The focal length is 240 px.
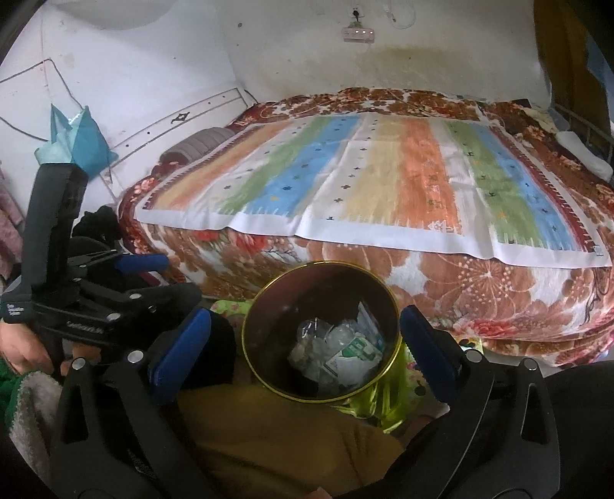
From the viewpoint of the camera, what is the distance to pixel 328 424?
28.9cm

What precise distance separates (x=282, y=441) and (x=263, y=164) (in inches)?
27.57

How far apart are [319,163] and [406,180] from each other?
24.7 cm

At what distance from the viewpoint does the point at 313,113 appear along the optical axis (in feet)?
3.786

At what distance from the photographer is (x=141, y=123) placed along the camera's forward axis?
929mm

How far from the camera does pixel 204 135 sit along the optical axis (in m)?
1.098

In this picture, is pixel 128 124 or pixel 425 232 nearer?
pixel 425 232

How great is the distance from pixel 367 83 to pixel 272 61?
0.671m

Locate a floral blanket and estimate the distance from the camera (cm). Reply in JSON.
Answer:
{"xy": [479, 284], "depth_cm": 29.6}

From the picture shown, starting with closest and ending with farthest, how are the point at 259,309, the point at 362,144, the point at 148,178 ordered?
the point at 259,309, the point at 362,144, the point at 148,178

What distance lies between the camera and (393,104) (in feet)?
3.367

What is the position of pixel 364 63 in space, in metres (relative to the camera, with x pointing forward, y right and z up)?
(1.069, 0.356, 1.064)

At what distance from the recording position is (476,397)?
4.8 cm

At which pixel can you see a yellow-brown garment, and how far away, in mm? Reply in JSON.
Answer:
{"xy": [276, 433], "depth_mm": 266}

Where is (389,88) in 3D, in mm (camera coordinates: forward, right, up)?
(1116, 502, 916)

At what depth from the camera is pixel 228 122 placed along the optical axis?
4.648 feet

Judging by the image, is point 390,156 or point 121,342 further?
point 390,156

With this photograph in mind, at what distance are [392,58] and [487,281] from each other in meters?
1.328

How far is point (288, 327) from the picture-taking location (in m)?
0.473
